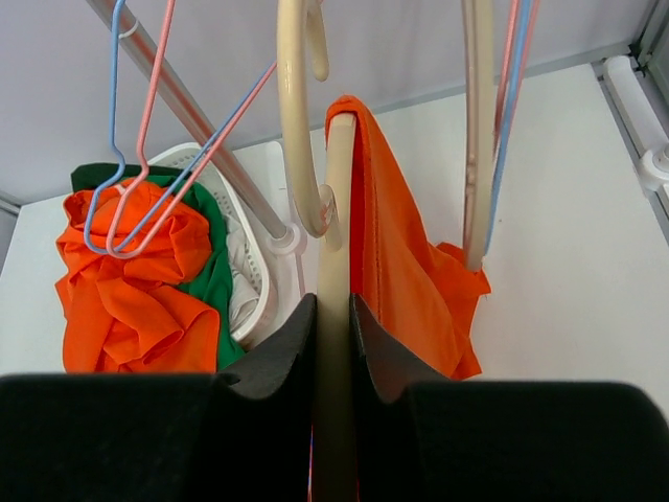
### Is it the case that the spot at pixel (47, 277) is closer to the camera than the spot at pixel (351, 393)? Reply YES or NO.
NO

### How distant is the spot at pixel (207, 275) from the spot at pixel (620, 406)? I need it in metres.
0.571 meters

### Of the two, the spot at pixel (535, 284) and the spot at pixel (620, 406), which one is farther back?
the spot at pixel (535, 284)

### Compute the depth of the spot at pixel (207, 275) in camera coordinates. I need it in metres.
0.565 meters

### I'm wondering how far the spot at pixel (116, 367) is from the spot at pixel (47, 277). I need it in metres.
0.395 meters

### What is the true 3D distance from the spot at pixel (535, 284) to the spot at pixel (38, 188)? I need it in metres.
0.928 meters

